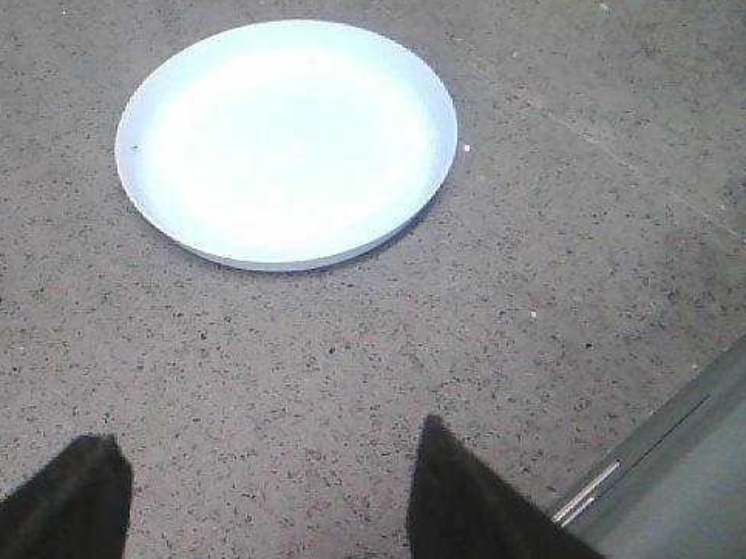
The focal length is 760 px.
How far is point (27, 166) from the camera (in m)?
0.439
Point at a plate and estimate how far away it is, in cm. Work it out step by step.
Pixel: (284, 144)
Edges: (115, 145), (454, 145)
Size in the image = 454 - 115 = 339 px
Physical size ≈ 18.3 cm
Depth = focal length * physical size / size in the image = 760 * 18.3 / 339 = 41.0 cm
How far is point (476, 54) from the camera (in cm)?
46.0
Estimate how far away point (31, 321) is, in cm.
37.6
